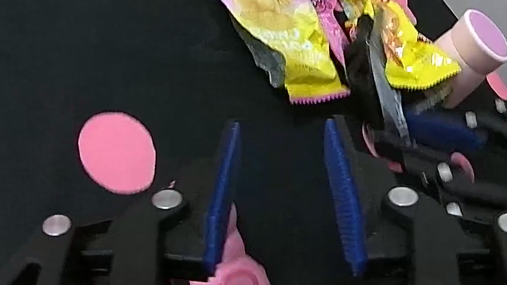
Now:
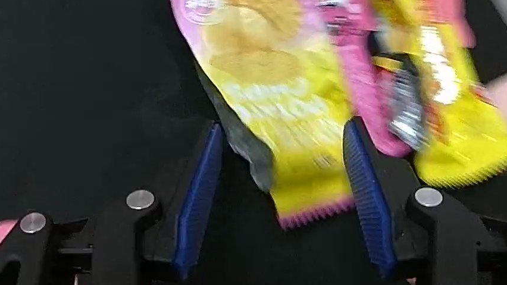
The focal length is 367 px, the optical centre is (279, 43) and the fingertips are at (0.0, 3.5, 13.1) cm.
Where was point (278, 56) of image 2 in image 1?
[281, 16]
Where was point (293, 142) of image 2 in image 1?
[295, 58]
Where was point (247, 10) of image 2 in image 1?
out of view
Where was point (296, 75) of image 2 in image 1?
[293, 27]
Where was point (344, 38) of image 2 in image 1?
[322, 9]
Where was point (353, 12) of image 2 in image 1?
out of view
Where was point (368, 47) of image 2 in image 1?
[337, 18]
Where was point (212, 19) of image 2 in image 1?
out of view
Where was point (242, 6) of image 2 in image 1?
out of view
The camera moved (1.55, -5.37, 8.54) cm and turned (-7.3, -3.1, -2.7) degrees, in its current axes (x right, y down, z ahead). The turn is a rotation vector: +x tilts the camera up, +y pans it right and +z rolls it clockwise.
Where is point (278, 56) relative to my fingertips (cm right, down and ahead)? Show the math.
Same point in image 1: (281, 16)
Lens distortion: small
Corrected for the turn = (281, 16) rotated by (7.3, 3.1, 2.7) degrees = (304, -31)
Parallax in y = -31 - 56 = -87 px
Pixels from centre = -31 - 43 = -74 px
Depth = (focal length · move down - pixels from centre · move ahead) / parallax = (367 · (-5.37) - (-74) · 8.54) / (-87) = (-1970.79 - (-631.96)) / (-87) = -1338.83 / (-87) = 15.4 cm
Right of the camera = (x - centre x) · depth / focal length = (278 - 279) · 15.4 / 367 = 0.0 cm
Down from the camera = (y - centre y) · depth / focal length = (56 - 43) · 15.4 / 367 = 0.5 cm
Offset = (right, down, depth) - fingertips = (0.0, 0.5, 15.4) - (0.0, 3.5, 13.1) = (0.0, -3.0, 2.3) cm
Between the fingers? no
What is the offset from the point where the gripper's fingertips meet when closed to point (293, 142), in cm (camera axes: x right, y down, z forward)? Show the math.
Same point in image 1: (295, 58)
Lens distortion: small
Corrected for the turn = (295, 58) rotated by (7.3, 3.1, 2.7) degrees = (315, 12)
Parallax in y = 12 - 142 = -130 px
Pixels from centre = 12 - 43 = -31 px
Depth = (focal length · move down - pixels from centre · move ahead) / parallax = (367 · (-5.37) - (-31) · 8.54) / (-130) = (-1970.79 - (-264.74)) / (-130) = -1706.05 / (-130) = 13.1 cm
Right of the camera ≈ 0.5 cm
Down from the camera ≈ 3.7 cm
Offset = (right, down, depth) - fingertips = (0.5, 3.7, 13.1) - (0.0, 3.5, 13.1) = (0.5, 0.2, 0.0) cm
Between the fingers? yes
